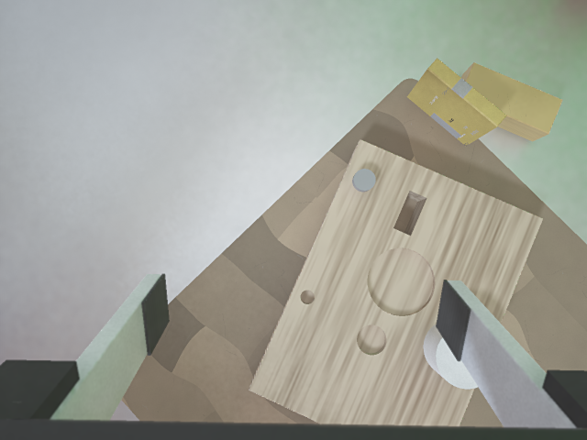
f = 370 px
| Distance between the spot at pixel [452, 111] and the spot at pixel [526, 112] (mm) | 60 |
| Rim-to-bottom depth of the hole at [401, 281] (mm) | 4 |
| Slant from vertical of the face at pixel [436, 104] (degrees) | 0 |
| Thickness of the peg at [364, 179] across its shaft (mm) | 16 |
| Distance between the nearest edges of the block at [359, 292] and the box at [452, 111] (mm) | 37 |
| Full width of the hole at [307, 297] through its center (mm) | 11 |
